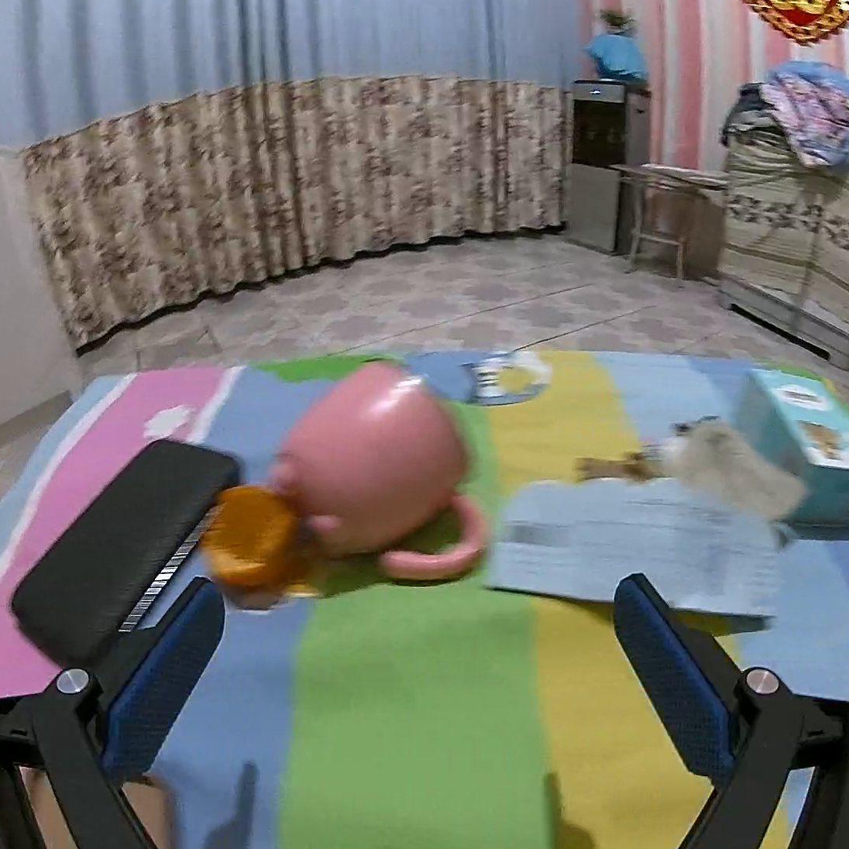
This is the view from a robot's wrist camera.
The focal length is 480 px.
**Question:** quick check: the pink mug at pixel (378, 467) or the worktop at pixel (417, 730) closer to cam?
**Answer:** The worktop

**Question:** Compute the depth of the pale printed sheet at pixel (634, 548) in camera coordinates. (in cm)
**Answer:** 18.4 centimetres

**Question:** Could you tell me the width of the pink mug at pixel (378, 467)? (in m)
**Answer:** 0.099 metres

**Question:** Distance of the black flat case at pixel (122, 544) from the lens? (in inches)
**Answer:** 8.3 inches

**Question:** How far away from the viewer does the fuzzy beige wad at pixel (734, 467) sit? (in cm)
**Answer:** 22.1 centimetres

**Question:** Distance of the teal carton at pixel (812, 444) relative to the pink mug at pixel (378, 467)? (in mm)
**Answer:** 241 millimetres

